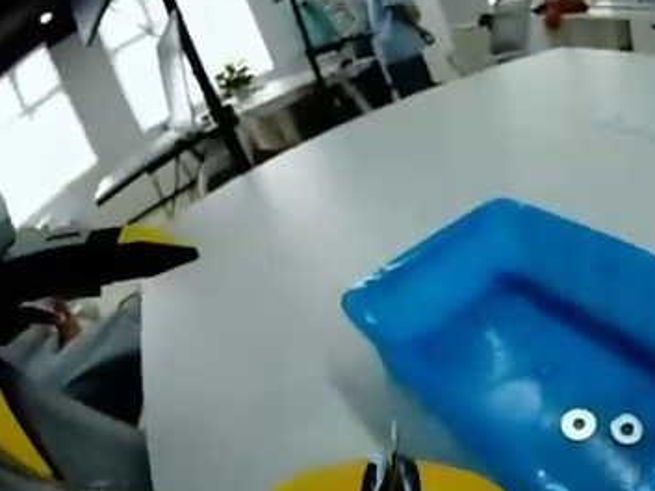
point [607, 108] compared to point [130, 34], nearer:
point [607, 108]
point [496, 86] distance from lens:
66.0 cm
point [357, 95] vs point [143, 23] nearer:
point [357, 95]
